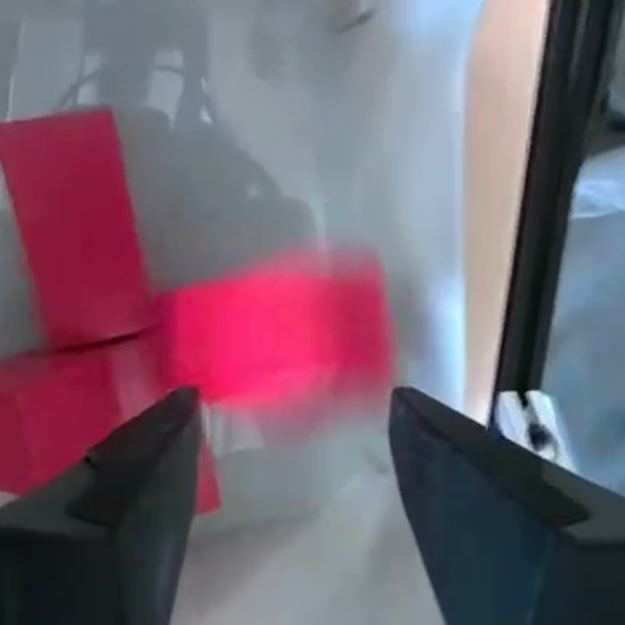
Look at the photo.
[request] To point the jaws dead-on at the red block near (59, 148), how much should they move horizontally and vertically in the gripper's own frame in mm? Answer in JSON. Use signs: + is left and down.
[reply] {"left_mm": 61, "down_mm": -47}
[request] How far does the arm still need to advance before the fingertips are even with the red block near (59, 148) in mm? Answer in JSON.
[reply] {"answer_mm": 56}
